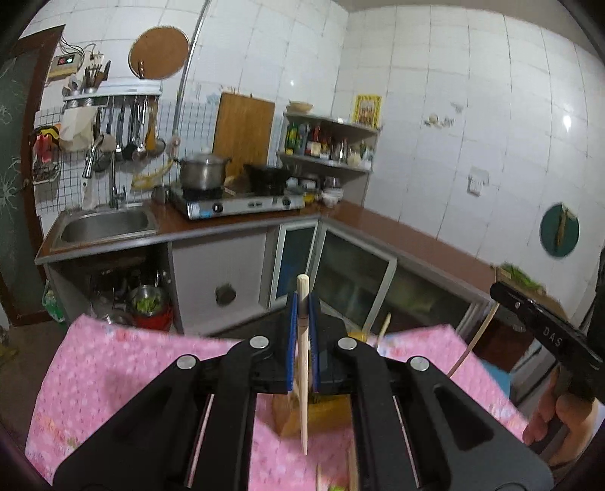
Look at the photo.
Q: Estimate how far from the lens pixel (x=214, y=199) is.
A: about 1.034 metres
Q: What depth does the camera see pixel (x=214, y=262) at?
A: about 1.106 metres
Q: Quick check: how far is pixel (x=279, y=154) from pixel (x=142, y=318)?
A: about 1.467 metres
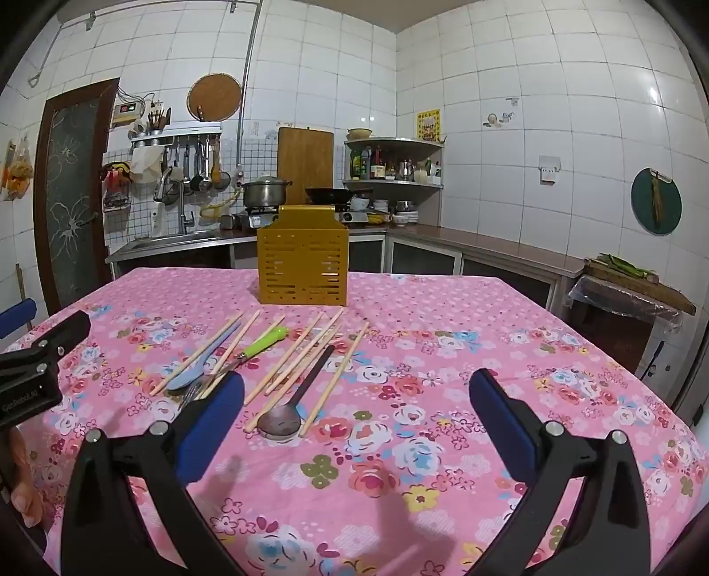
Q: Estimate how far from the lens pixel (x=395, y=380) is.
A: about 0.277 metres
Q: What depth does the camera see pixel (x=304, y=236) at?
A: about 0.429 metres
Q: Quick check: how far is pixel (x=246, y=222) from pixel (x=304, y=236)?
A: about 1.007 metres
